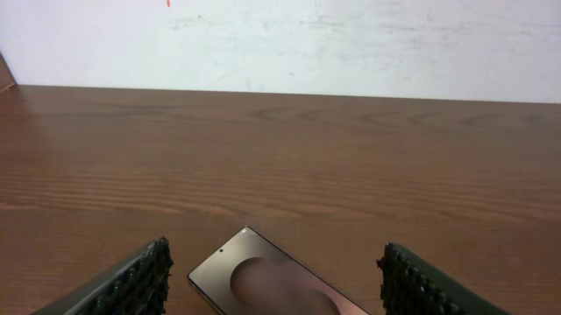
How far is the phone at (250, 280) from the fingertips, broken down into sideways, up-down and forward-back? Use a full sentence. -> Seen from the gripper's frame, the fingertips reach the phone at (250, 280) by moving 2.8 cm to the left, 13.3 cm down and 10.5 cm forward.
